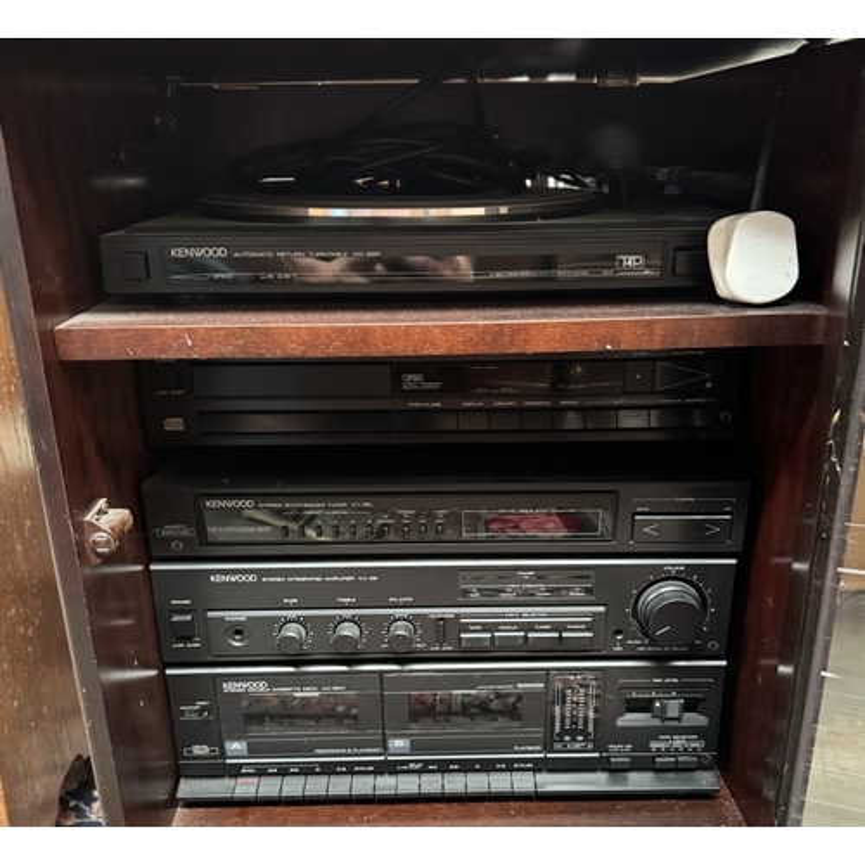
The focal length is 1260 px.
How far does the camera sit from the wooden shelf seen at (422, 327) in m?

0.812 m

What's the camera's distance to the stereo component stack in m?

0.973 m

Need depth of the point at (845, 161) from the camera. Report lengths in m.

0.796 m

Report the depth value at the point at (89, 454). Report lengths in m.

0.858 m

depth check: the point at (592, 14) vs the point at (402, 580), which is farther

The point at (402, 580)

